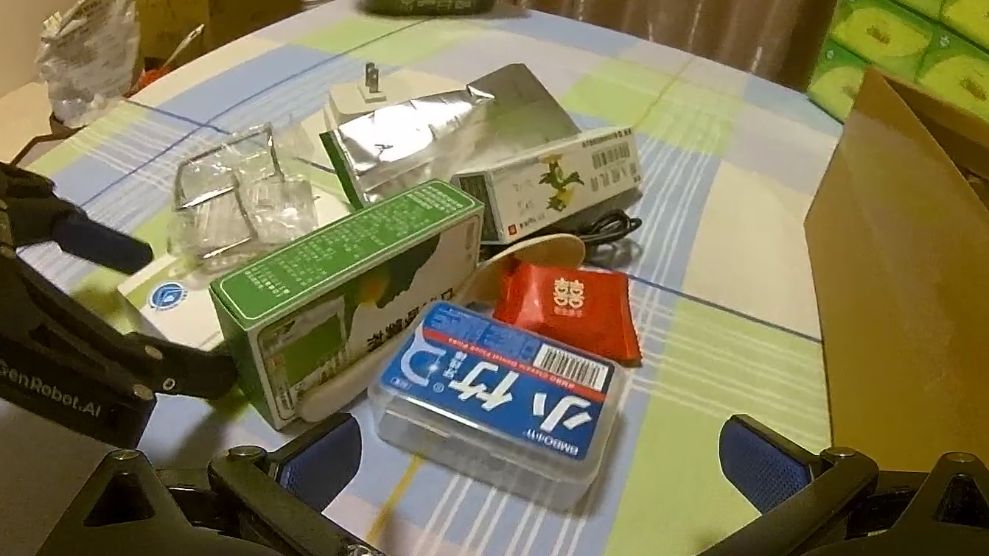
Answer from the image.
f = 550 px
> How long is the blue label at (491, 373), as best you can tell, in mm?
About 74mm.
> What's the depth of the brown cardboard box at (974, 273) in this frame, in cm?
About 14.3cm.
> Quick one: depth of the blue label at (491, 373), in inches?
About 7.6in.
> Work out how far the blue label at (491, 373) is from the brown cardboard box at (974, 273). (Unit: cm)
About 17.4cm.
